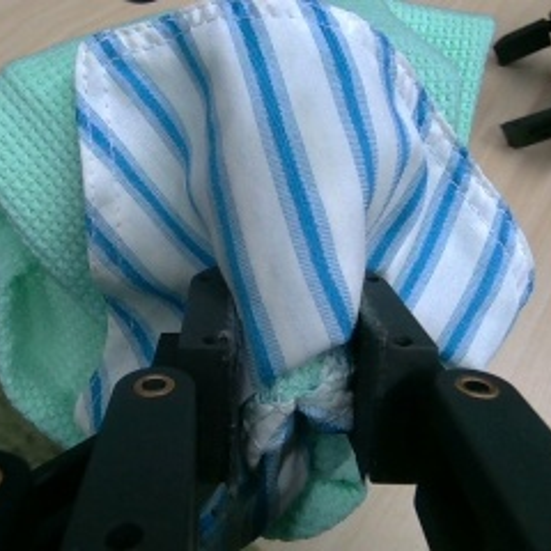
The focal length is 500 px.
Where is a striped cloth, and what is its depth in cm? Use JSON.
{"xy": [278, 168], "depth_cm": 8.5}
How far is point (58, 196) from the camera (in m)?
0.115
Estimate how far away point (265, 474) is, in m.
0.089
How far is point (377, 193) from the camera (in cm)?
9.4
